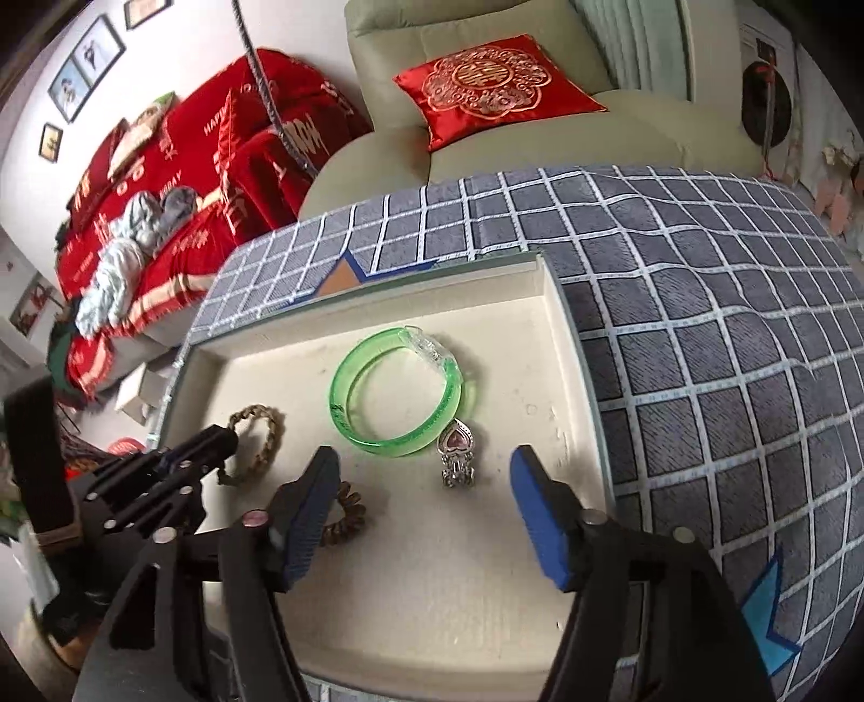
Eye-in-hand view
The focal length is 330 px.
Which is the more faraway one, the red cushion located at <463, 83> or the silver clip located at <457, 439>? red cushion
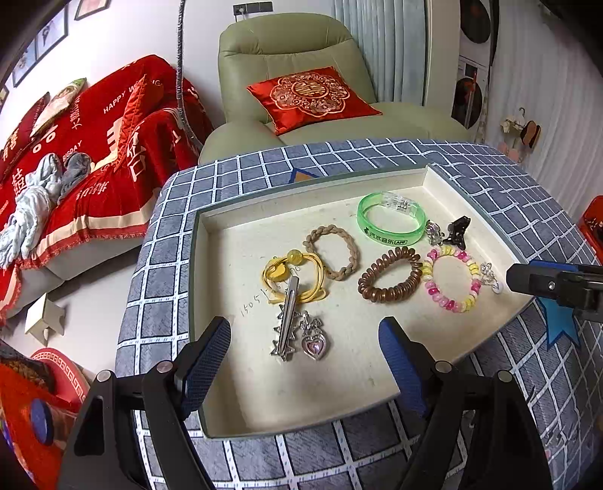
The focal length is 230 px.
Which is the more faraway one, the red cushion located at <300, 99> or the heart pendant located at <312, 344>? red cushion
